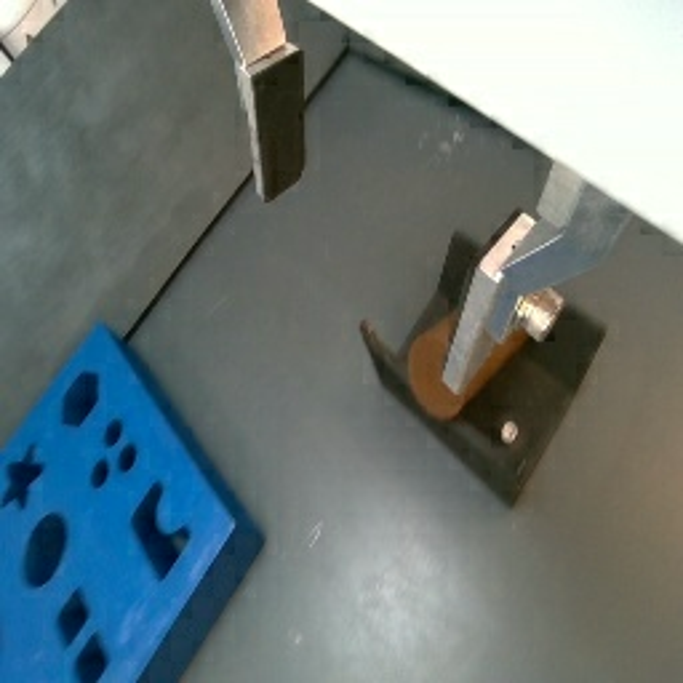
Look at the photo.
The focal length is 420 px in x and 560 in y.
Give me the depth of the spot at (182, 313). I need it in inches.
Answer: About 17 inches.
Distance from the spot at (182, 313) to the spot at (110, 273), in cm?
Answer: Around 8 centimetres.
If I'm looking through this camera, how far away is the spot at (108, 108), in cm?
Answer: Approximately 42 centimetres.
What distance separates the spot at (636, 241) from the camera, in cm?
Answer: Approximately 32 centimetres.
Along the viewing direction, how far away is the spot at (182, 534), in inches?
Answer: The camera is 12 inches from the spot at (182, 534).
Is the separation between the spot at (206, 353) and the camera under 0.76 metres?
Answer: yes
